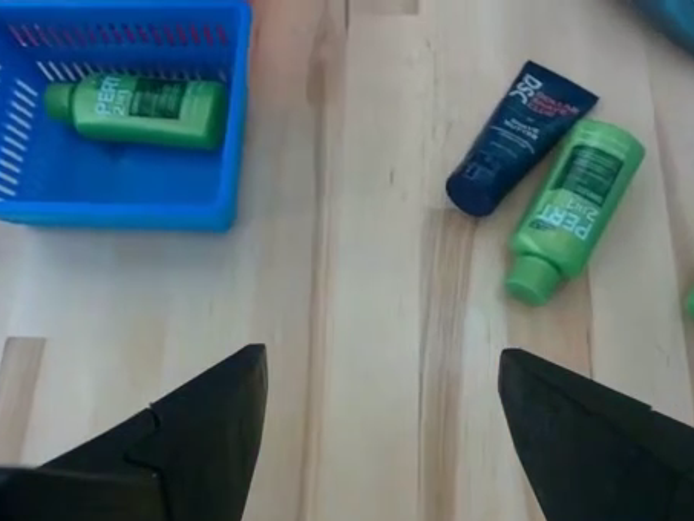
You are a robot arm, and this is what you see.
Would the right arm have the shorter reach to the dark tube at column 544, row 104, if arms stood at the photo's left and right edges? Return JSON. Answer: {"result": "yes"}
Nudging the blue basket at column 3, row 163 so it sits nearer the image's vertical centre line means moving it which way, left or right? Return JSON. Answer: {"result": "right"}
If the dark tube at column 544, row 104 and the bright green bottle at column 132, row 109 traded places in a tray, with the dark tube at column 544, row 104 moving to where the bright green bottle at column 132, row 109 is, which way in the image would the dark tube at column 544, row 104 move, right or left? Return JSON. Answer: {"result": "left"}
